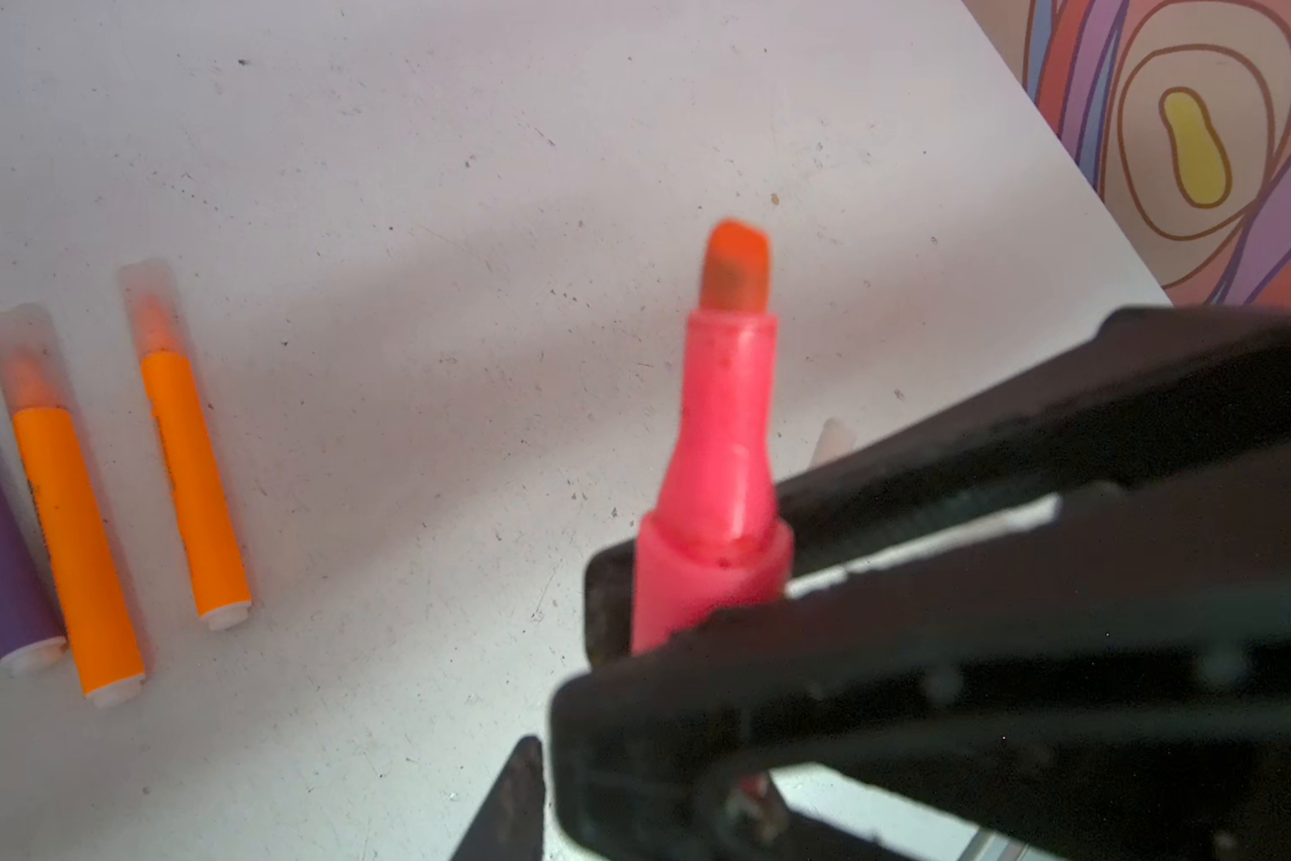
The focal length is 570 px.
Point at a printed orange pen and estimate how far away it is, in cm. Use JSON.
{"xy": [21, 329], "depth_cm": 20.5}
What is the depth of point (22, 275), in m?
0.217
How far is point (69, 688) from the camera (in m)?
0.190
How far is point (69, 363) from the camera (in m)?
0.214
